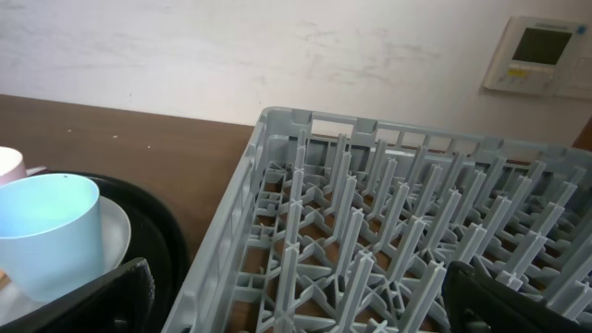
Using depth, how far is the surface at (137, 70) from the surface at (67, 246), in centimeters? -> 45.4 centimetres
Tell me the distance between the camera and the surface at (67, 246). (in centimeters) -> 22.0 centimetres
What's the distance from my viewpoint to the surface at (290, 157), in centimeters? -> 46.4 centimetres
